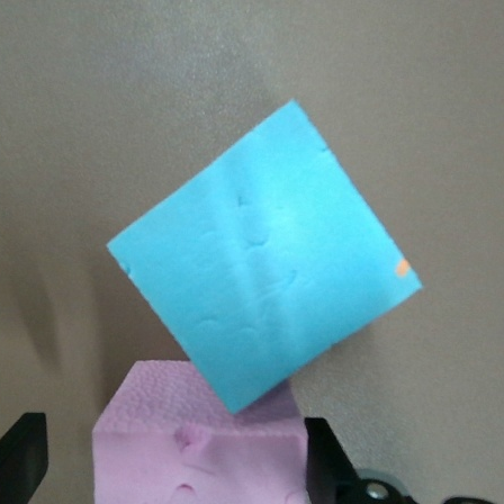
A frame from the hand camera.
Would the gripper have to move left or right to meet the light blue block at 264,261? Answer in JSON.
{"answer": "right"}
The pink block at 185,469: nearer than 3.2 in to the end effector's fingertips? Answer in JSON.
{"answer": true}
